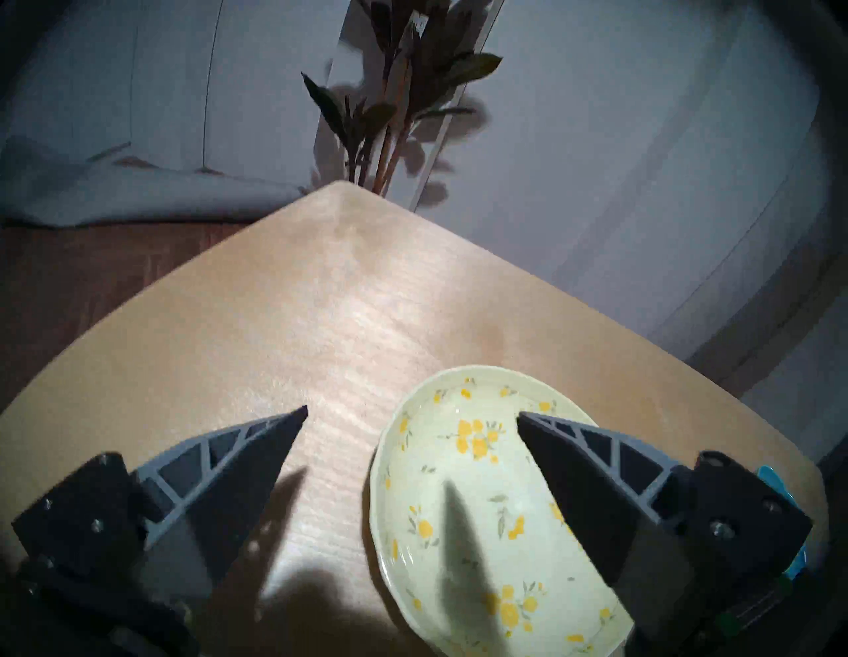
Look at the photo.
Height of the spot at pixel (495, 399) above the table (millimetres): 19
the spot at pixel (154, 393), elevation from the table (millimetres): 0
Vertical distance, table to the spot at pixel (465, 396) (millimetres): 20
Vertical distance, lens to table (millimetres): 187
